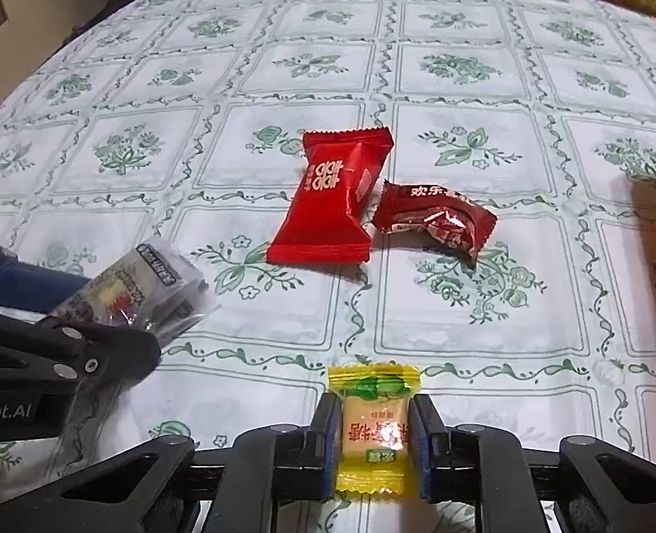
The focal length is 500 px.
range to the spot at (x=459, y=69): 31.0 cm
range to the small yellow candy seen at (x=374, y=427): 13.5 cm
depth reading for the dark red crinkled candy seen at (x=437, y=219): 20.6 cm
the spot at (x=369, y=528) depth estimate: 14.4 cm
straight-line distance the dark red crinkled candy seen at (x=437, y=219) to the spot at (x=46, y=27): 248.3 cm
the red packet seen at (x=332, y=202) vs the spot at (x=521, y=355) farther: The red packet seen at (x=332, y=202)
